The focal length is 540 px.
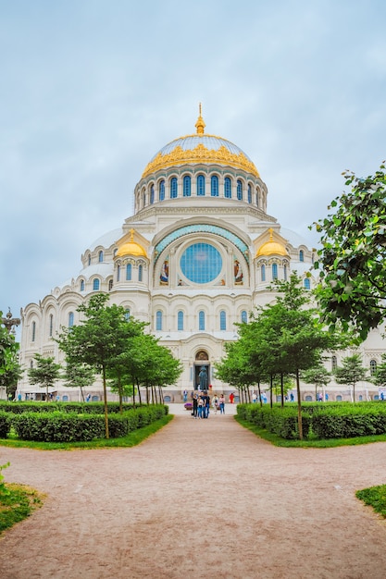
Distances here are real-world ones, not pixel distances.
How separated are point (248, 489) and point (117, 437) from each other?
9.96 meters

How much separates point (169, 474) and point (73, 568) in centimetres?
605

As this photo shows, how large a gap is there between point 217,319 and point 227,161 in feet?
68.9

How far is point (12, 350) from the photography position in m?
6.87

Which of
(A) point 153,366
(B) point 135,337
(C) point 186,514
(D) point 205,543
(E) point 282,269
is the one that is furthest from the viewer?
(E) point 282,269

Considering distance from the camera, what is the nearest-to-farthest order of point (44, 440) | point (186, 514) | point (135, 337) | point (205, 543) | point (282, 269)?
point (205, 543) → point (186, 514) → point (44, 440) → point (135, 337) → point (282, 269)

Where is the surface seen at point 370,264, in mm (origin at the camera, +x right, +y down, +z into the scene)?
(2089, -299, 6316)

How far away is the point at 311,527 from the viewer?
7562mm

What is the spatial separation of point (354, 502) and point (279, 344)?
9.68 meters

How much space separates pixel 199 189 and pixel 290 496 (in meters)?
55.8

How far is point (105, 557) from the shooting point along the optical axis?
21.0 feet

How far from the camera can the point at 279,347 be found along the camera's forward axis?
18281 millimetres

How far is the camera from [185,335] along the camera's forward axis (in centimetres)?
5359

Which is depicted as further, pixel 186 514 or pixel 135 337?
pixel 135 337

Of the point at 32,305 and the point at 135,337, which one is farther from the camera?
the point at 32,305

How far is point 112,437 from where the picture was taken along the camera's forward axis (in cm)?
1942

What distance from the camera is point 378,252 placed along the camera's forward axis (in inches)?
253

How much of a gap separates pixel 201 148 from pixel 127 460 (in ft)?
182

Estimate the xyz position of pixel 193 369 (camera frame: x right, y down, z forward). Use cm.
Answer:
(9, 772, 5184)

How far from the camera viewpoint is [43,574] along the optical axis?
5.86 metres

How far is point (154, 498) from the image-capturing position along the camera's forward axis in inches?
373

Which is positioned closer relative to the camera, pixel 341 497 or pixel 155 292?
pixel 341 497

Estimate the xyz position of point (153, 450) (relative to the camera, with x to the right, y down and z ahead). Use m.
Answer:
(-1.24, 5.02, 16.72)
